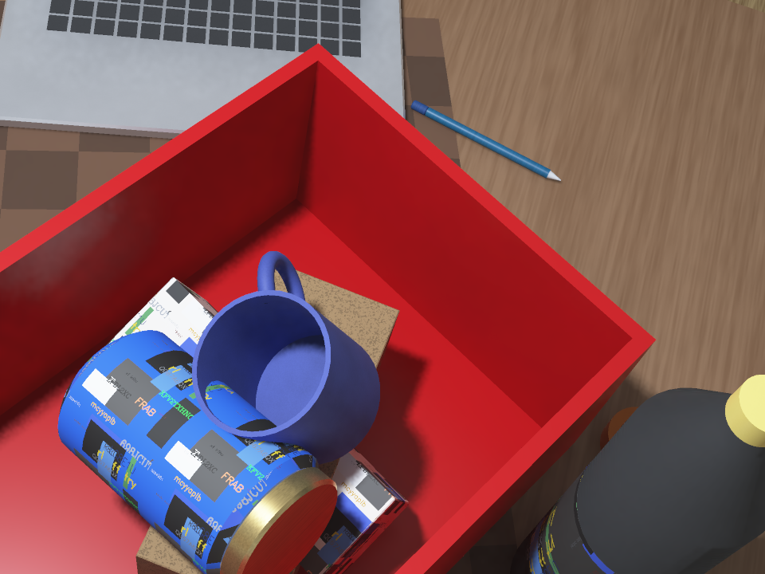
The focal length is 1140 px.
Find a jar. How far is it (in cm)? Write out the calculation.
Location: (194, 460)
Edges: (81, 369), (306, 554)
Span in the image = √((306 − 81)² + (554 − 369)²) = 291 px
Actual span ≈ 16.6 cm
Depth = focal length × actual span ÷ span in the image = 1140 × 16.6 ÷ 291 = 65.0 cm
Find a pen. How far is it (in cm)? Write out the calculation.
Location: (484, 140)
Edges: (412, 103), (560, 180)
Span in the image = √((560 − 412)² + (180 − 103)²) = 167 px
Actual span ≈ 14.2 cm
Depth = focal length × actual span ÷ span in the image = 1140 × 14.2 ÷ 167 = 96.9 cm
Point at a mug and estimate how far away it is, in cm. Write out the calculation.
Location: (289, 367)
Edges: (223, 308), (345, 454)
Span in the image = √((345 − 223)² + (454 − 308)²) = 190 px
Actual span ≈ 11.4 cm
Depth = focal length × actual span ÷ span in the image = 1140 × 11.4 ÷ 190 = 68.4 cm
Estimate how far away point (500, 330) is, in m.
0.805
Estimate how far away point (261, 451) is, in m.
0.616
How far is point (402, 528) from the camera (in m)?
0.791
